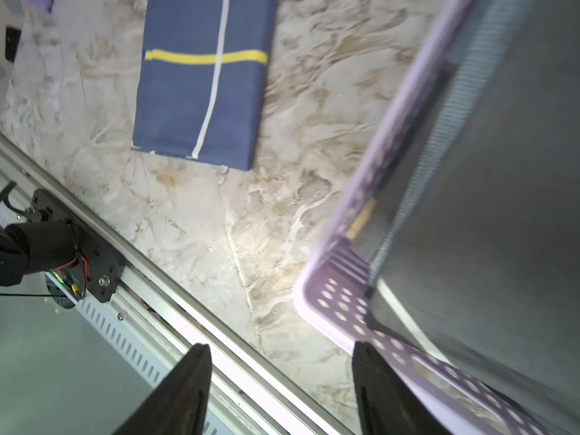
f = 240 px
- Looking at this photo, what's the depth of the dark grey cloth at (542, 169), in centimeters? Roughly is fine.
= 15
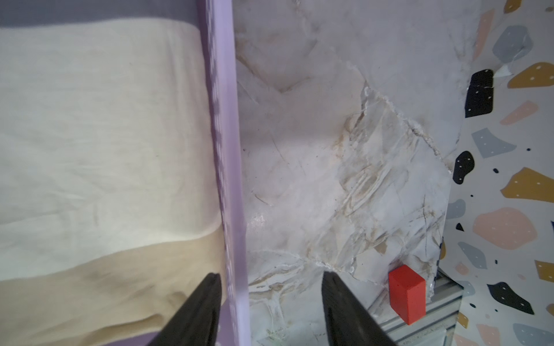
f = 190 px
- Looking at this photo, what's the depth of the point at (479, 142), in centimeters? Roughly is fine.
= 27
